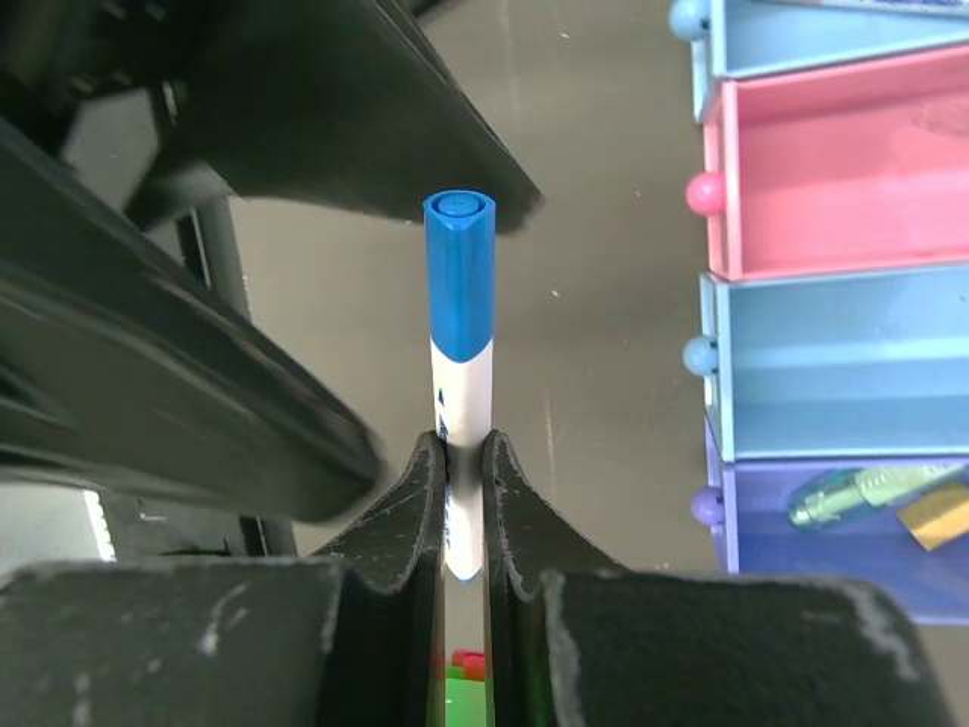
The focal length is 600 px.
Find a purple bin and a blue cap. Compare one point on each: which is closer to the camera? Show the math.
Purple bin: at (872, 549), depth ≈ 29.4 cm
Blue cap: at (459, 218), depth ≈ 9.9 cm
Comparison: 9.9 < 29.4
Closer: blue cap
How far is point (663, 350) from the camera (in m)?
0.317
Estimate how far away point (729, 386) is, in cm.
24.0
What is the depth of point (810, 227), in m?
0.284
